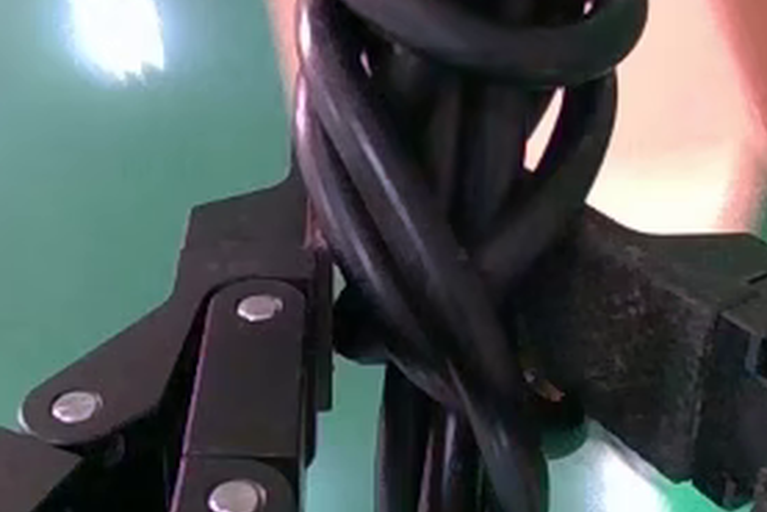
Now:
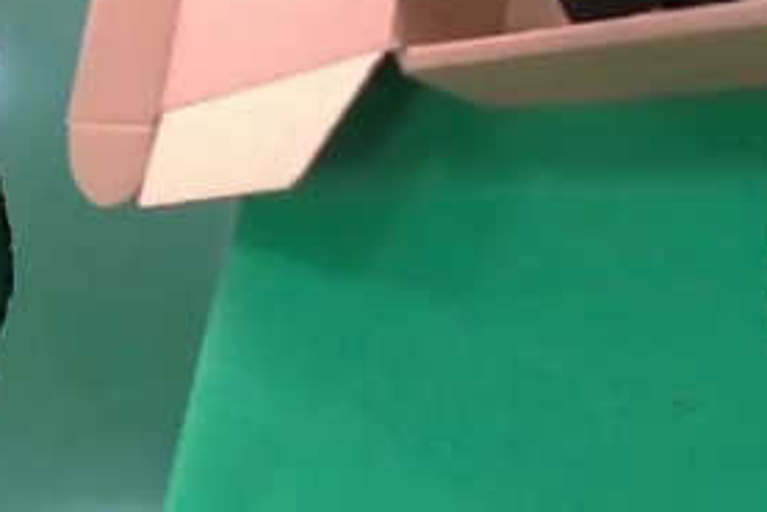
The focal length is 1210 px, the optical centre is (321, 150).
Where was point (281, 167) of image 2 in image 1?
hidden
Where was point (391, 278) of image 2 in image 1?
out of view
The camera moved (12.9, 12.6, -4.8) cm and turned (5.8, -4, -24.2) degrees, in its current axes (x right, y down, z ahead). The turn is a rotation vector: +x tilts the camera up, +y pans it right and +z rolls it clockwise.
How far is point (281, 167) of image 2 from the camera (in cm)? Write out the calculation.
In image 1: hidden, so can't triangulate
Depth by eye ≈ 41.5 cm
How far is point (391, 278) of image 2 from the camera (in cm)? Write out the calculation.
In image 1: out of view, so can't triangulate
Depth by eye ≈ 42.6 cm
